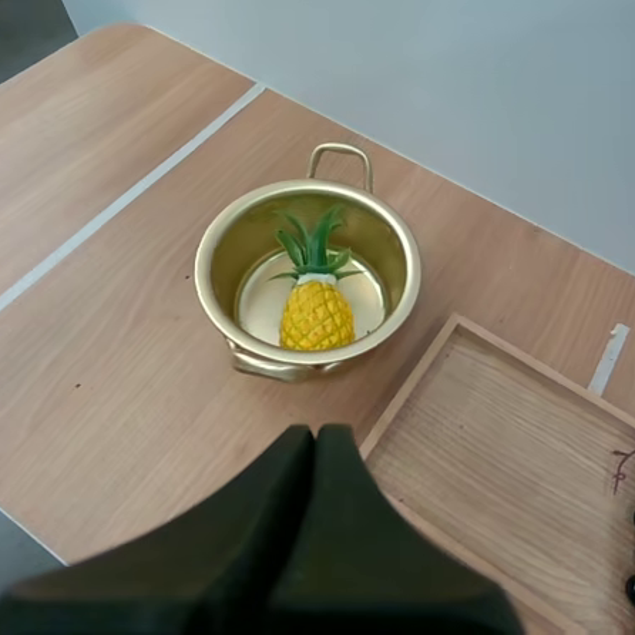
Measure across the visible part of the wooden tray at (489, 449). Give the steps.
True size ≈ 19.9 cm
Edge pixels: (389, 405), (634, 557)
Apparent size = sqrt((634 - 389)^2 + (557 - 405)^2) = 288 px
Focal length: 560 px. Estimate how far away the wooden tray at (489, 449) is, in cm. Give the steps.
Distance from the camera = focal length * true size / apparent size = 560 * 19.9 / 288 = 38.7 cm
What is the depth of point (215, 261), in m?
0.42
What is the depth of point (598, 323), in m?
0.48
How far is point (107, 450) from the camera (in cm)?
39.5
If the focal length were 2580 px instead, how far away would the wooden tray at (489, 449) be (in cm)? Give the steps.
Distance from the camera = focal length * true size / apparent size = 2580 * 19.9 / 288 = 178.3 cm
